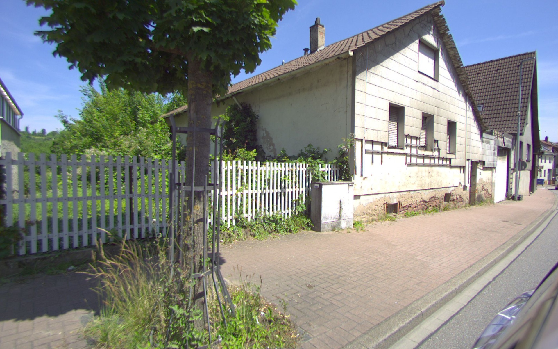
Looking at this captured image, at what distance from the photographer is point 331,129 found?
7.56 m

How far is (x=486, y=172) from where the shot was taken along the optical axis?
559 inches

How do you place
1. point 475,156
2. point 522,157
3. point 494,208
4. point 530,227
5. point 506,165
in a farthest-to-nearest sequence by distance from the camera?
point 522,157, point 506,165, point 475,156, point 494,208, point 530,227

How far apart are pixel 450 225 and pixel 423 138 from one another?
133 inches

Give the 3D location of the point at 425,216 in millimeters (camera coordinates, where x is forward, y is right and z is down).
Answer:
(8856, 4600, 1334)

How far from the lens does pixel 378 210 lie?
793 cm

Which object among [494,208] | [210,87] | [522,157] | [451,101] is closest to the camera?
[210,87]

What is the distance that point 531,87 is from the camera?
18770 millimetres

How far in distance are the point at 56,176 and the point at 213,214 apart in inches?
114

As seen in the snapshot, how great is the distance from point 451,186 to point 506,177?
29.9 feet

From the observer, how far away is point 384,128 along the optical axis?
26.0 ft

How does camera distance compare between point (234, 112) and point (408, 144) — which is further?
point (234, 112)

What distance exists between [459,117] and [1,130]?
59.2ft

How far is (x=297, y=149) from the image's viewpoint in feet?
28.2

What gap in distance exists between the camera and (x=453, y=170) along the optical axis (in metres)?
11.2

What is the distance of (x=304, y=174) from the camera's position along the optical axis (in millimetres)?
6547

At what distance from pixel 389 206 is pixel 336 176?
7.85ft

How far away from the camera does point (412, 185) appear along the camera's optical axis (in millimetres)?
9130

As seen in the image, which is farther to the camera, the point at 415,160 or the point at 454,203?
the point at 454,203

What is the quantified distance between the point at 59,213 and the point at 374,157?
6.76m

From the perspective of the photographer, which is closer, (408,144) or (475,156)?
(408,144)

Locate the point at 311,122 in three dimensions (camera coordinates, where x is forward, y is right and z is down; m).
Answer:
(8.14, 1.01, -1.33)

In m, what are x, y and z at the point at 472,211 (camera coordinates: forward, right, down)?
(10.47, 7.16, 1.41)
